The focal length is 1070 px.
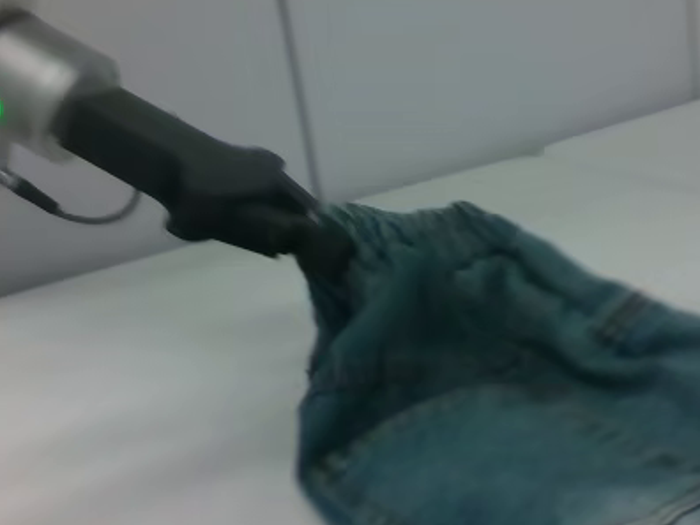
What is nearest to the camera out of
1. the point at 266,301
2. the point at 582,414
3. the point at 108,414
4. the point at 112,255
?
the point at 582,414

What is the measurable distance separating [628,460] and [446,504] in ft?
0.239

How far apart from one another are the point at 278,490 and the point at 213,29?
459mm

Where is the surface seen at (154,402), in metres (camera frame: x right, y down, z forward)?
(-0.102, 0.073, 0.560)

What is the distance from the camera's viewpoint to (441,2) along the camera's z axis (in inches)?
33.97

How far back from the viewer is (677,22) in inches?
37.27

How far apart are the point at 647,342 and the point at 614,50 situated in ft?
1.703

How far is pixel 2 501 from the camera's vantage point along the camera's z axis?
1.636 ft

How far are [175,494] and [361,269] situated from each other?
0.431 feet

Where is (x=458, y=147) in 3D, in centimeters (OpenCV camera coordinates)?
(9.3, -9.8, 90.8)

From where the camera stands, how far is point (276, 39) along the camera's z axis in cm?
82.7

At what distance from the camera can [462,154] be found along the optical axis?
2.990 ft

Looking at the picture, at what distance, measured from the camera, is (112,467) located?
1.640ft

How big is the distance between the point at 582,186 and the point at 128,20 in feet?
1.174

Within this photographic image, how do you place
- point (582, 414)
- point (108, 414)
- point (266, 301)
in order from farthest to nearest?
point (266, 301) > point (108, 414) > point (582, 414)

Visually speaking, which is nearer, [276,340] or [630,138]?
[276,340]

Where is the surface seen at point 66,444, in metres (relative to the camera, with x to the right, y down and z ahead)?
(-0.141, 0.091, 0.539)

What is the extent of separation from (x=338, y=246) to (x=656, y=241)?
0.246 m

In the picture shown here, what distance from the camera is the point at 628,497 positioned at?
389 mm

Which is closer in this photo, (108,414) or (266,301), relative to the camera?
(108,414)

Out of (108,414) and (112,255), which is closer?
(108,414)

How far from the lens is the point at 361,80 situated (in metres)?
0.860

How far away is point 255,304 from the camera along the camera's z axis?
68.1cm
